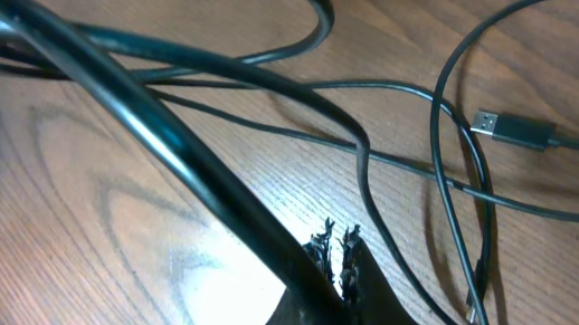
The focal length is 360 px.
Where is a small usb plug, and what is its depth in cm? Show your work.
Pixel: (523, 132)
Endpoints: (510, 143), (516, 115)
Size in the image = sqrt((516 - 510)^2 + (143 - 115)^2) = 29 px
Real size ≈ 1.6 cm
Depth = focal length * real size / size in the image = 360 * 1.6 / 29 = 19.9 cm
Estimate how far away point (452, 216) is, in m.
0.204
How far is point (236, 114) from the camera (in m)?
0.263
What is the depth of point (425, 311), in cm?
20.9
